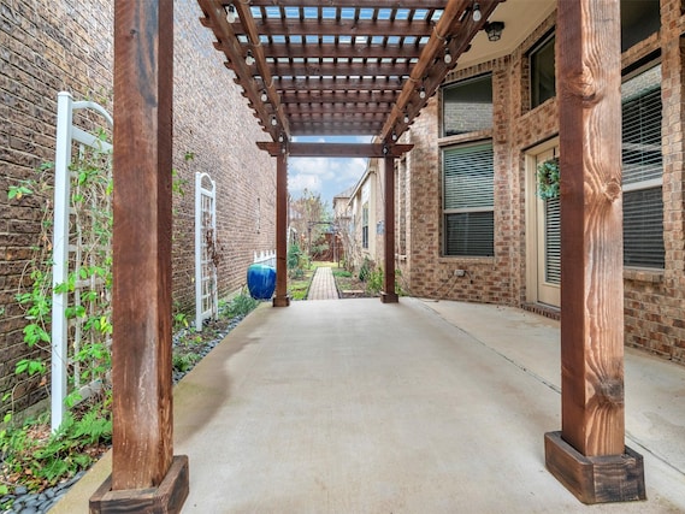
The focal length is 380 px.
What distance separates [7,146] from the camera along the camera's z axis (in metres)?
2.18

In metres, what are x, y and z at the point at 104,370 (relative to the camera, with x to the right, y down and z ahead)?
(-1.35, 0.64, 2.19)

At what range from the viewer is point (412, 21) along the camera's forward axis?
3.35m

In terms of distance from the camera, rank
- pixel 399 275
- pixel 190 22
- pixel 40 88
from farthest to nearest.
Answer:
pixel 399 275 > pixel 190 22 > pixel 40 88

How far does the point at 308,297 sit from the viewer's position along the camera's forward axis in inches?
300

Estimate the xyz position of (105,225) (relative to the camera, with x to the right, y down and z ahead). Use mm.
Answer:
(-1471, -194, 2394)

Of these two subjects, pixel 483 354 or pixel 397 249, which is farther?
pixel 397 249

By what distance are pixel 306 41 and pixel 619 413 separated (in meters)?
3.84

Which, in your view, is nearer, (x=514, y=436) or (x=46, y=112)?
(x=514, y=436)

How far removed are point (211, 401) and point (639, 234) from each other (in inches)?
151

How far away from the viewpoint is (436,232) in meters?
6.25

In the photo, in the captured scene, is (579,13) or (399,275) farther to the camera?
(399,275)

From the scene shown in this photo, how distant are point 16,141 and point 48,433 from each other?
5.45 feet

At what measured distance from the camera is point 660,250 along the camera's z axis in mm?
3188

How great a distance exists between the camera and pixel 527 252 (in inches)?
206

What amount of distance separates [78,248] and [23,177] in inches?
21.2

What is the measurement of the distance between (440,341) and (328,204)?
24822 millimetres

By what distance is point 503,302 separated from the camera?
18.2ft

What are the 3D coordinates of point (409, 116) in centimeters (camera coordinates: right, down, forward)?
(89, -186, 498)

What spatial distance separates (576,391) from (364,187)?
11.9 meters

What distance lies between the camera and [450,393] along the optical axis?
2.35 metres

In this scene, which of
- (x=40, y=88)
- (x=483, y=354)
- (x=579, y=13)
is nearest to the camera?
(x=579, y=13)

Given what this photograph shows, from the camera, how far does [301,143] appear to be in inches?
230
